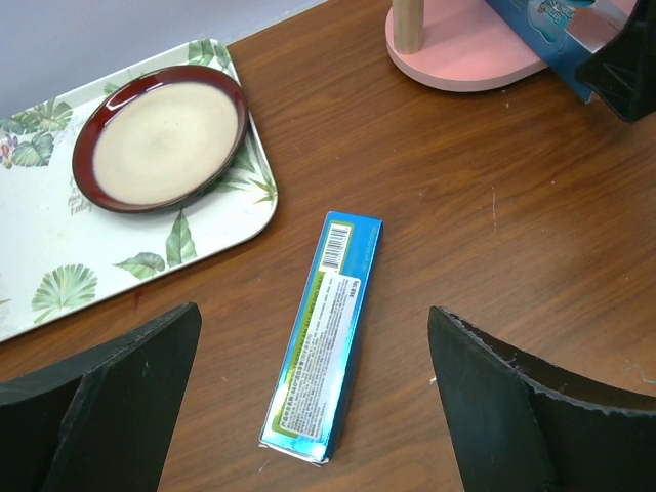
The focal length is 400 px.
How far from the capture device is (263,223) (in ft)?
1.23

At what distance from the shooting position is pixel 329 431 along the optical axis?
272 mm

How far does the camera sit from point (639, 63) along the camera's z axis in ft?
0.85

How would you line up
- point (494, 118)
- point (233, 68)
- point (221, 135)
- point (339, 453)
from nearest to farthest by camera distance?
point (339, 453) < point (494, 118) < point (221, 135) < point (233, 68)

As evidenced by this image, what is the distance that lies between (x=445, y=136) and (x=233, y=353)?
0.950 feet

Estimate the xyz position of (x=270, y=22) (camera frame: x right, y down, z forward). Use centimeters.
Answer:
(-8.5, -30.0, 52.4)

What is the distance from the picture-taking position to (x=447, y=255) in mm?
349

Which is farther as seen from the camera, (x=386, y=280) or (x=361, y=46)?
(x=361, y=46)

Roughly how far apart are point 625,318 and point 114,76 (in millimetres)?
614

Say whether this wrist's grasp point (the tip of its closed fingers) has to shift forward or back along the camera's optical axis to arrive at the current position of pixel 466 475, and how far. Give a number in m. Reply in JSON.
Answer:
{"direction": "back", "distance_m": 0.041}

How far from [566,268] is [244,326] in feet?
0.91

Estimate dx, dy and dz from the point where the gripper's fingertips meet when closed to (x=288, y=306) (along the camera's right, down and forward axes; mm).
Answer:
(-33, 27, 207)

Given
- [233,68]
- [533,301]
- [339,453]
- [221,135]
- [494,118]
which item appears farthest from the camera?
[233,68]

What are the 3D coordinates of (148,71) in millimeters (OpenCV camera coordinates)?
(-240, -229, 509)

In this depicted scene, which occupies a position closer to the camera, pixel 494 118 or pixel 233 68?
pixel 494 118

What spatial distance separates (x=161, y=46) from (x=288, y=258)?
14.21 inches

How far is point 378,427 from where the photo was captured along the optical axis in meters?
0.30

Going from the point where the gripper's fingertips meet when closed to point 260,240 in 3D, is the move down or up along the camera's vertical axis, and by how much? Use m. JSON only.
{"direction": "up", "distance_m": 0.033}

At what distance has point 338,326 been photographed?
0.30 m

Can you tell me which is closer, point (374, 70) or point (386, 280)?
point (386, 280)

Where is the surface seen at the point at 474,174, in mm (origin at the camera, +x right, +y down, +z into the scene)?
(132, -70, 377)

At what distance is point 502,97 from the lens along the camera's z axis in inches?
16.03

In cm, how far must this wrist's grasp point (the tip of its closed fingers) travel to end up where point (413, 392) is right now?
19.5

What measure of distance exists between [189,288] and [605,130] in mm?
421

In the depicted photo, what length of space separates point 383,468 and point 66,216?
41.3 cm

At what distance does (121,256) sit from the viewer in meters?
0.40

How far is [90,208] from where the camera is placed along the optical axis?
43.4cm
